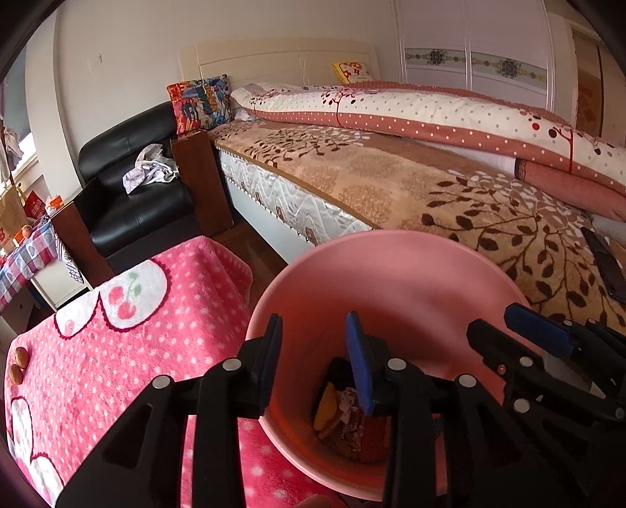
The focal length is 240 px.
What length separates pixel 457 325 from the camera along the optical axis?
8.73 inches

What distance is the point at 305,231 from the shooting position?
582 millimetres

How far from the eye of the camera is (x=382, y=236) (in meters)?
0.23

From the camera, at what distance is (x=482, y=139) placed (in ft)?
1.10

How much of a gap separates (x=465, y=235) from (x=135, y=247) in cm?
124.6

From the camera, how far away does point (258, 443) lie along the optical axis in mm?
118

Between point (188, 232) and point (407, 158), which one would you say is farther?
point (188, 232)

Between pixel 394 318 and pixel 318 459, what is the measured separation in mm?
194

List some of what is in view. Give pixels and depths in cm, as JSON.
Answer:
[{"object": "pink bin", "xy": [391, 250], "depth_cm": 23.2}, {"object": "black armchair", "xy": [129, 203], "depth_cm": 89.3}, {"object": "pink dotted cloth", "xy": [117, 352], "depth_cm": 18.1}, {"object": "bed", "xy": [430, 188], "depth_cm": 33.1}, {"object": "orange peel", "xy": [327, 406], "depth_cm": 26.7}]

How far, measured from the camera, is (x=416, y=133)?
461 mm

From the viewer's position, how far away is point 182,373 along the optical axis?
167mm

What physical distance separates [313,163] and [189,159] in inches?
29.86

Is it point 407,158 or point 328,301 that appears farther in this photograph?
point 407,158

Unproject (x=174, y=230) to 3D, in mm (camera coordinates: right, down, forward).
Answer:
(-681, -131, 1031)

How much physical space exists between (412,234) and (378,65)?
2589 millimetres

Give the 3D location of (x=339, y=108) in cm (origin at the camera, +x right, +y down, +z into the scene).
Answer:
(7.5, -44.0, 61.2)

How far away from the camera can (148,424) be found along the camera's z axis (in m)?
0.04

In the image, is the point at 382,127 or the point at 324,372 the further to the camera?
the point at 382,127
